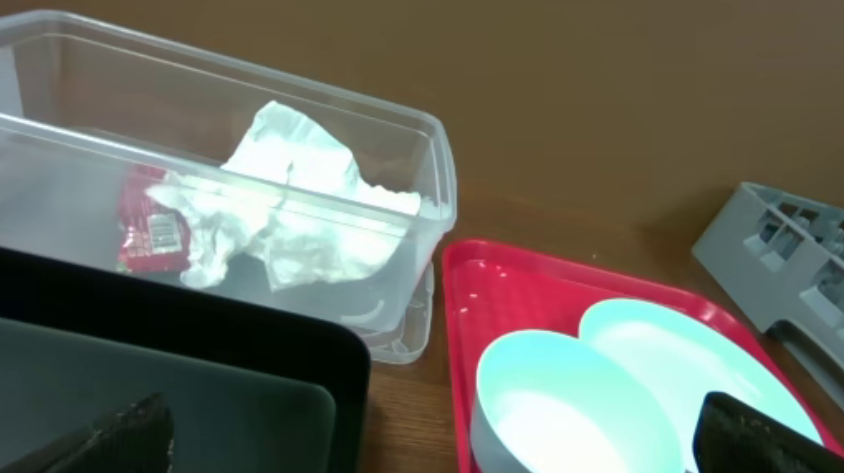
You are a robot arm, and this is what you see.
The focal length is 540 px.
The bowl @ <576, 445>, relative to the gripper: left side or right side? Tell me briefly.

For the bowl @ <576, 445>, it's right.

how far till the fingertips are even with the bowl @ <576, 445>
Tell me briefly.

0.165 metres forward.

From the hand camera, give the bowl @ <576, 445>'s vertical offset from the gripper centerline. Tell me briefly.

0.190 metres down in the wrist view.

